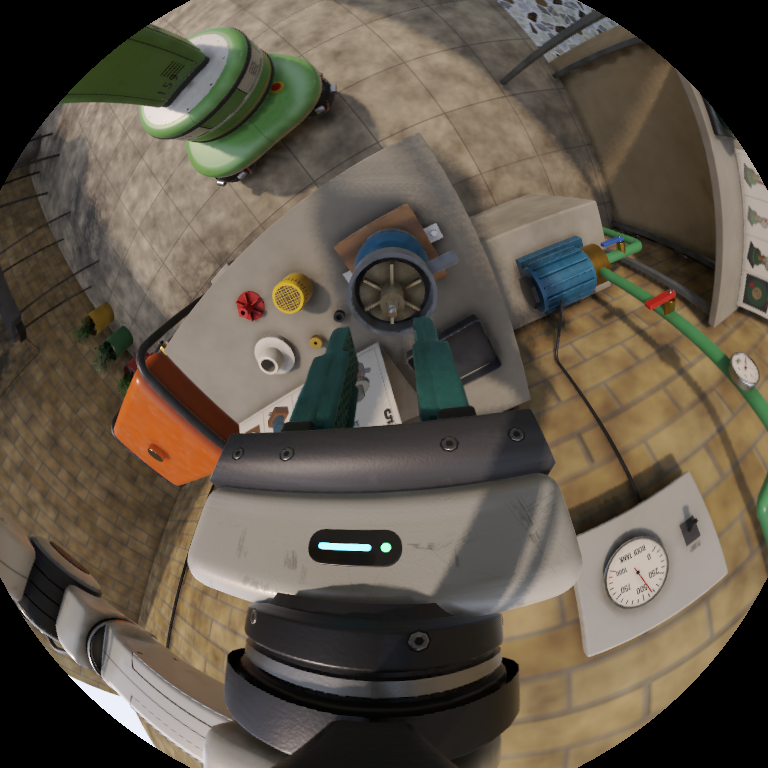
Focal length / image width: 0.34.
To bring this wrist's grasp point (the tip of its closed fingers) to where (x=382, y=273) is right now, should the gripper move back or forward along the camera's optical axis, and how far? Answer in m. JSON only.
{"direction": "forward", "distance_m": 0.043}

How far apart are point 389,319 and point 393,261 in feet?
0.170

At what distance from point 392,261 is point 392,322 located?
5.1 cm

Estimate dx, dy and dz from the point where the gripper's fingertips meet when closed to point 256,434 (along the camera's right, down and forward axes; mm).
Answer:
(-40, 40, -78)

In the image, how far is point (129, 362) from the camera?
1.179 metres

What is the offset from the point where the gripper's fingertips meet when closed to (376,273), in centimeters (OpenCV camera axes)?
(-0.6, -6.4, 4.3)

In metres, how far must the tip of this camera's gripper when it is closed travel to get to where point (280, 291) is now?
0.253

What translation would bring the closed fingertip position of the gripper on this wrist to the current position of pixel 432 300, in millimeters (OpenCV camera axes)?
(38, -42, 46)

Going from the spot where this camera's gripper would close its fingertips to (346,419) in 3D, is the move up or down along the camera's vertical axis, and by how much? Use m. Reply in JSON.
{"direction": "down", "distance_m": 0.041}

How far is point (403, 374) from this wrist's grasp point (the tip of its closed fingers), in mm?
324

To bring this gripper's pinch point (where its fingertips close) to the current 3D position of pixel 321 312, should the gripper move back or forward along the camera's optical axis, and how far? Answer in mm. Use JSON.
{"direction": "forward", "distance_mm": 246}

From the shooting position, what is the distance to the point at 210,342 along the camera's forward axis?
1.417 ft

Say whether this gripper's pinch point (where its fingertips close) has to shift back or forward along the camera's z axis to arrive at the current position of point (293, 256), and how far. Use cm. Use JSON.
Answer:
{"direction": "forward", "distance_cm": 18.6}

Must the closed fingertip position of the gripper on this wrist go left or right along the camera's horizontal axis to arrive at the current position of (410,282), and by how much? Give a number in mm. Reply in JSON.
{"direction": "right", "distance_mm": 21}

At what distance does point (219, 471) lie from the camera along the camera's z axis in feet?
0.208

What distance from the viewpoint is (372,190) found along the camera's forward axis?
0.278 meters

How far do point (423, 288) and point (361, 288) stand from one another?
0.051 meters

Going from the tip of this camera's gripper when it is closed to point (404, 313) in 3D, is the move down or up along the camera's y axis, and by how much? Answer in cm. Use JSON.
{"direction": "up", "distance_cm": 3.6}

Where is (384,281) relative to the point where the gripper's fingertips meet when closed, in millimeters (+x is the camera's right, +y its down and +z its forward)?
(0, -58, 47)

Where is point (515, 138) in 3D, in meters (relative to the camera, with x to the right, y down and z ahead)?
(0.533, -0.995, 0.611)
